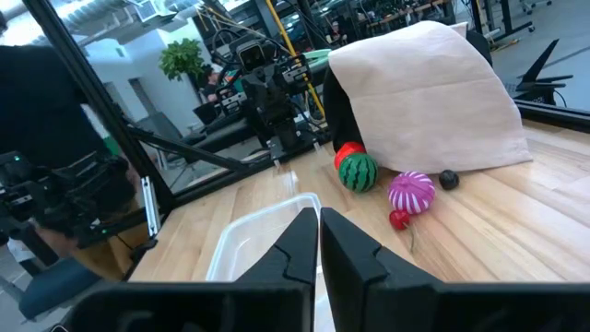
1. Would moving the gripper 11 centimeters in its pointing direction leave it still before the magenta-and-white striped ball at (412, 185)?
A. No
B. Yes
B.
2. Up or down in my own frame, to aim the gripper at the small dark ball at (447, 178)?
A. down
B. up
A.
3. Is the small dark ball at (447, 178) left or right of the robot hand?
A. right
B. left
A.
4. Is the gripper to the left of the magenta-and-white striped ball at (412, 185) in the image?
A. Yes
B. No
A.
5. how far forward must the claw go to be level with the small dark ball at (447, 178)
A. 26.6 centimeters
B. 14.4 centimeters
A.
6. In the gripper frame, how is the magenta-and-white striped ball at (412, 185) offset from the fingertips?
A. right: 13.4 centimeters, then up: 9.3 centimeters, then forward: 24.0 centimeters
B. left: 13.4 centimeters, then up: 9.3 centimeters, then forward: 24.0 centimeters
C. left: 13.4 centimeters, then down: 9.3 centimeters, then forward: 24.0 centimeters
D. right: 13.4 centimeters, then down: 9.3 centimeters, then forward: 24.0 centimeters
D.
